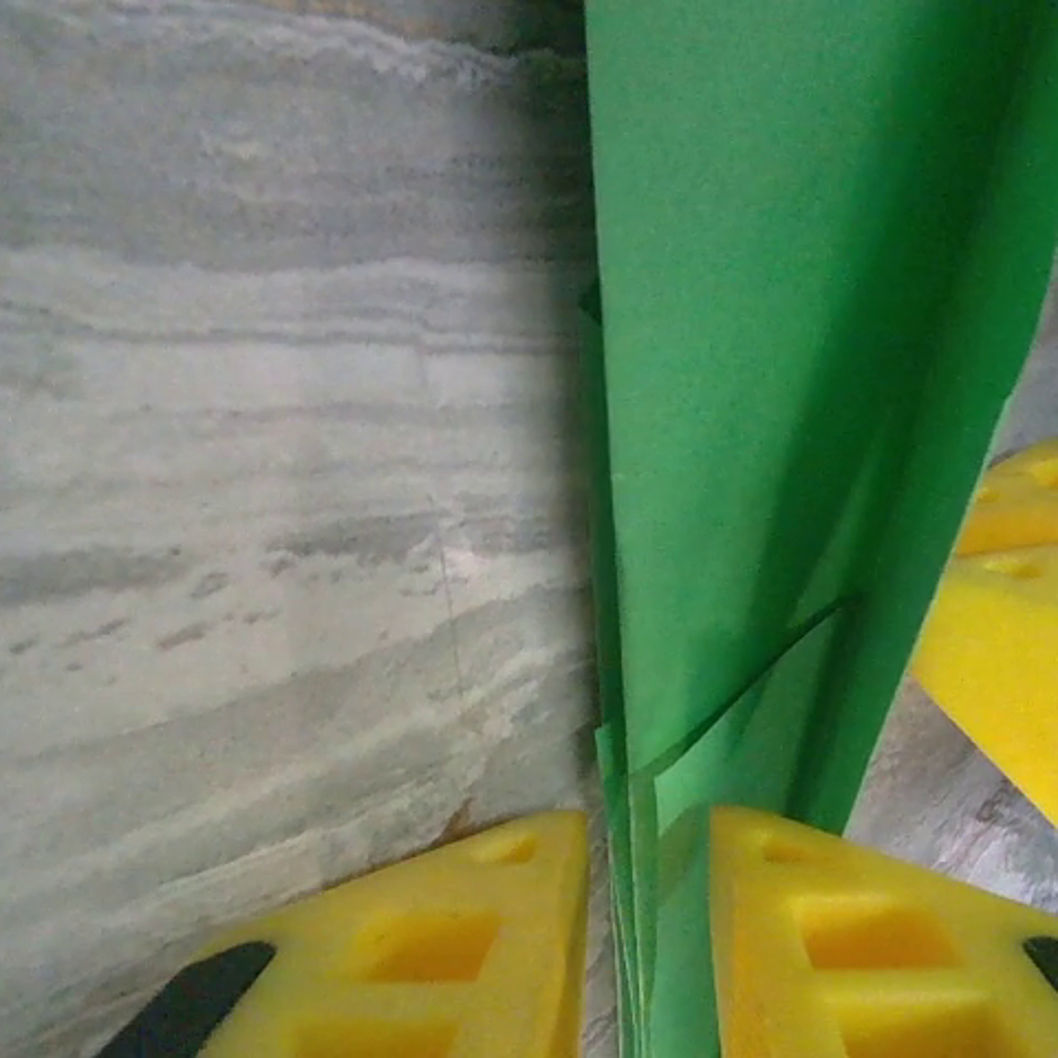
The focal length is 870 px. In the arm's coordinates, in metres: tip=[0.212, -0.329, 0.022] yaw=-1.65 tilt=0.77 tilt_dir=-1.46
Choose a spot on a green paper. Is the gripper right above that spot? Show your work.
Green paper: pixel (829, 175)
Where the gripper would land: (604, 827)
Error right in the picture ≈ 0.028 m
Error up in the picture ≈ 0.069 m
Picture right, in the arm's axes = (cos(yaw), sin(yaw)) = (cos(-1.65), sin(-1.65)) = (-0.079, -0.997)
Picture up, in the arm's axes = (-sin(yaw), cos(yaw)) = (0.997, -0.079)
Move = error right × picture right + error up × picture up = 0.028 × (-0.079, -0.997) + 0.069 × (0.997, -0.079) = (0.067, -0.033) m
New position = tip + move = (0.212, -0.329) + (0.067, -0.033) = (0.279, -0.362) m
Length of the move = √(0.067² + (-0.033)²) = 0.075 m
Lined up (within 0.02 m)? 0.075 ≥ 0.02, so no
